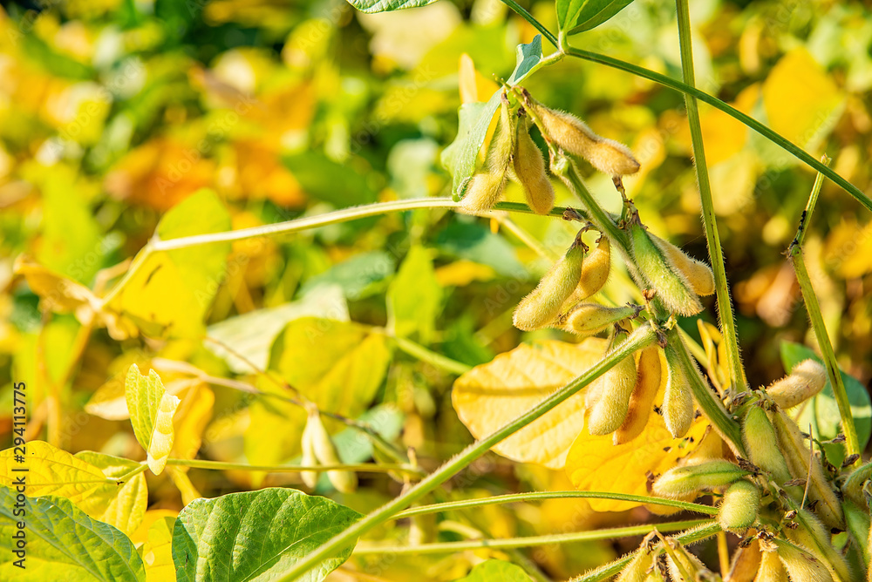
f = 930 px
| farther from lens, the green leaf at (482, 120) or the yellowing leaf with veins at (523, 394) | The yellowing leaf with veins |
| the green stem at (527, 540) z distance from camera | 371 mm |
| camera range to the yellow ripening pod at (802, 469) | 328 mm |
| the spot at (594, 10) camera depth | 320 mm |
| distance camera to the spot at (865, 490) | 329 mm |
